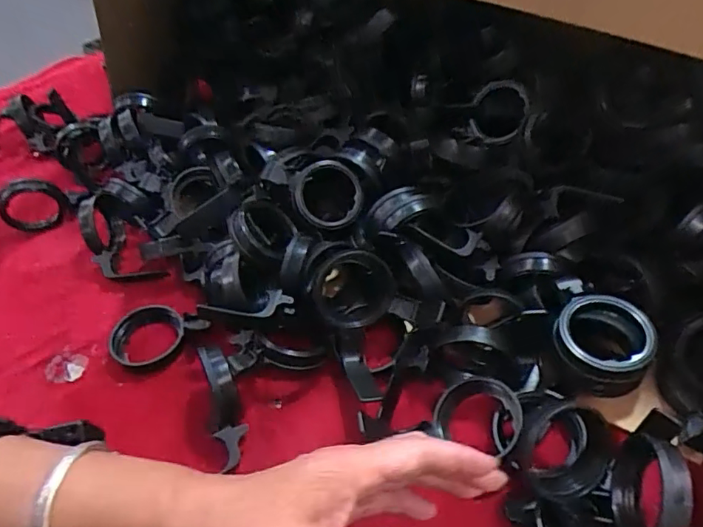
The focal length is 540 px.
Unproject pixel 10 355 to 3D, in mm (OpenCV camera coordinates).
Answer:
(-358, 97, 565)

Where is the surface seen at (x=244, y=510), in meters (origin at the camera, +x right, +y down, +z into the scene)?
(-0.045, 0.104, 0.227)

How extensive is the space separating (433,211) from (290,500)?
33.2cm

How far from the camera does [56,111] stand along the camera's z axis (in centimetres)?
86.5

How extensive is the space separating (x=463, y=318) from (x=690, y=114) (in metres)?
0.28

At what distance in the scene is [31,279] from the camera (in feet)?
2.11

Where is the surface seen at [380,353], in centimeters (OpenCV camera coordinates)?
(2.8, 8.6, 51.3)

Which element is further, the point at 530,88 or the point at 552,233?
the point at 530,88

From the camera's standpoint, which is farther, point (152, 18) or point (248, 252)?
point (152, 18)

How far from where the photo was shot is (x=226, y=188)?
0.60 meters

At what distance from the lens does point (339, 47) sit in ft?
2.10

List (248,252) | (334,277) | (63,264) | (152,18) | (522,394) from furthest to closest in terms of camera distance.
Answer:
(152,18), (63,264), (334,277), (248,252), (522,394)

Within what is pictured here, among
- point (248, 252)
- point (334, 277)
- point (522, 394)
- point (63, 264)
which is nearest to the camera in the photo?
point (522, 394)

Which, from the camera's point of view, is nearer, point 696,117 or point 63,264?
point 696,117

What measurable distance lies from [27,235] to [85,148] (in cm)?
15.0

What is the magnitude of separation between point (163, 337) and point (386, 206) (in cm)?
27.5

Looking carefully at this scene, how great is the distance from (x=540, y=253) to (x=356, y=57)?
12.69 inches

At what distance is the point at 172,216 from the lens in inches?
23.66

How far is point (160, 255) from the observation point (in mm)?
595

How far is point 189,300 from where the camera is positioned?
1.934ft

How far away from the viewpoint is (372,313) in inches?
19.62

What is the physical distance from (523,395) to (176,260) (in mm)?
386

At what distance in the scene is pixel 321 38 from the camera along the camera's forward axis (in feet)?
2.11
